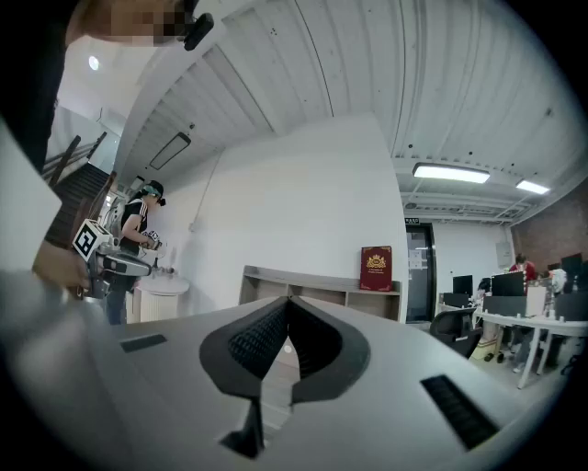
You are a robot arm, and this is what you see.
* **lens-to-surface at (212, 224) distance (m):** 1.31
* **the surface at (248, 130)-the surface at (386, 228) closer to camera:** surface at (386, 228)
* **distance from camera to the surface at (396, 269) (m):** 0.65
